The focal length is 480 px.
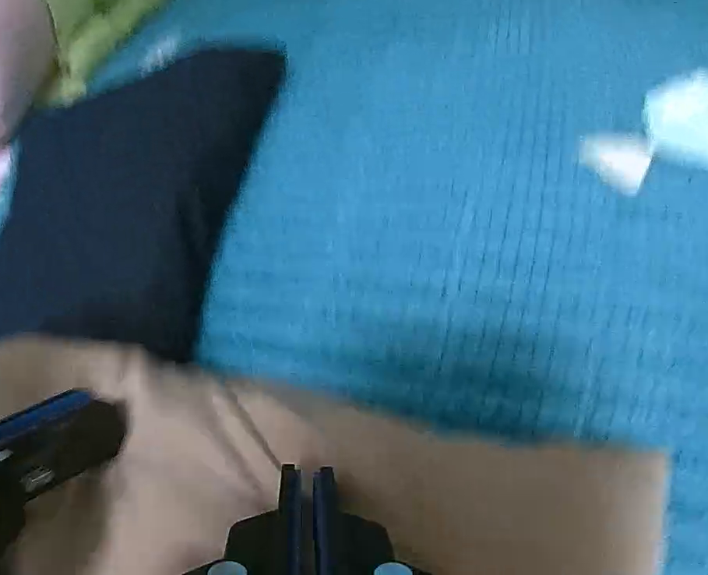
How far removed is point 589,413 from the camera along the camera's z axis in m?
0.151

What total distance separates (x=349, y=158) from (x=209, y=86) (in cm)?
10.0

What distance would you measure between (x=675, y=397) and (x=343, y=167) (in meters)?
0.181

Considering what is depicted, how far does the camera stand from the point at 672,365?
14.7 centimetres

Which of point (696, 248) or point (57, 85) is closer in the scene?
point (696, 248)

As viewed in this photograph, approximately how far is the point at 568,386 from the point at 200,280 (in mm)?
170

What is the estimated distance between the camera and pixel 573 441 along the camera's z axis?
0.488ft

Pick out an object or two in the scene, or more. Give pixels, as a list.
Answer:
- navy garment (130, 206)
- tan garment (493, 517)

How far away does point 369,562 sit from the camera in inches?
3.14

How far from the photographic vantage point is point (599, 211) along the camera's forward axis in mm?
183

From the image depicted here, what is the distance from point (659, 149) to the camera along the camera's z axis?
0.185 meters

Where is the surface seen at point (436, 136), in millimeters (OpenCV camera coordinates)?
(41, -74, 228)

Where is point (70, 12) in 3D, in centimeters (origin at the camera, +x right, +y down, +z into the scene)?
(-26.1, -28.6, 35.9)

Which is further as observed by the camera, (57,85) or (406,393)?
(57,85)

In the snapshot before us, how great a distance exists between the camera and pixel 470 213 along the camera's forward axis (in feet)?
0.663

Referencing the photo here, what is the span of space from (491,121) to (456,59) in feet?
0.184

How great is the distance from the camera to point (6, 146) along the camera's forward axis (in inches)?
16.25

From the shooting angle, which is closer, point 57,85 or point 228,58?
point 228,58
